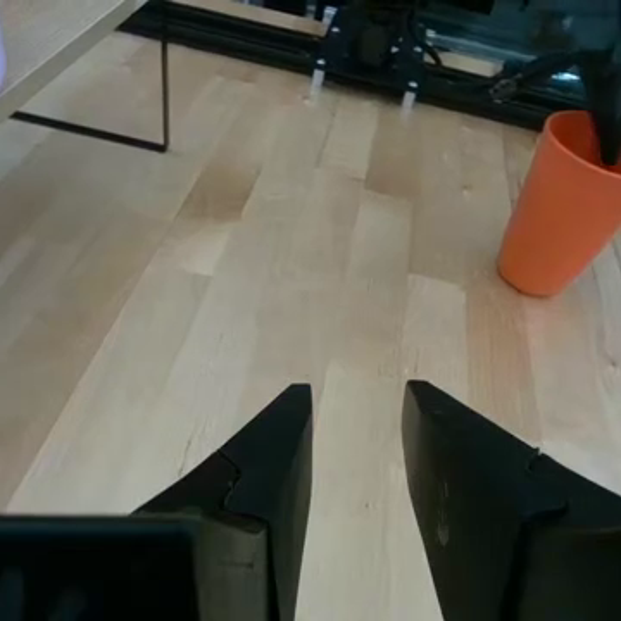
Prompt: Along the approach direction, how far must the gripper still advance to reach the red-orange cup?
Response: approximately 10.8 inches

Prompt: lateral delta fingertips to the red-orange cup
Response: 6.8 inches to the right

